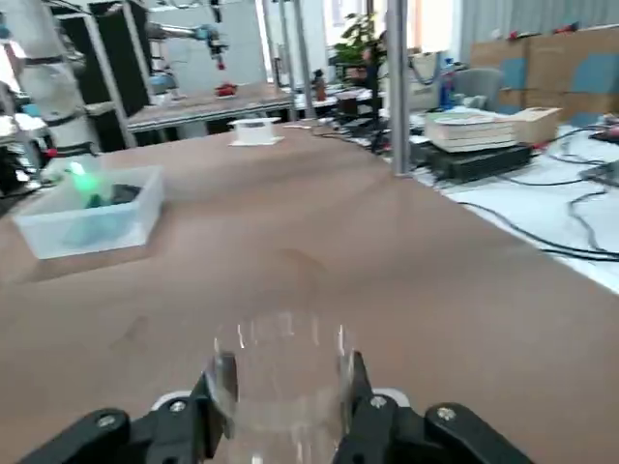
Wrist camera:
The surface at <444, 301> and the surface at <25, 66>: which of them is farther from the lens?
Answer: the surface at <25, 66>
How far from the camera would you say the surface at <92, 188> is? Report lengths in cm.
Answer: 103.6 centimeters
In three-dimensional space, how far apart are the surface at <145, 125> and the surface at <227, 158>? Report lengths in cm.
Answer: 138.4 centimeters
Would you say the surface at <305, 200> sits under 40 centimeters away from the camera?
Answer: no
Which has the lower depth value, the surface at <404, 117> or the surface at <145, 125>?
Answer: the surface at <404, 117>
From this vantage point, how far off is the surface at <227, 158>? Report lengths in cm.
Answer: 147.9 centimeters
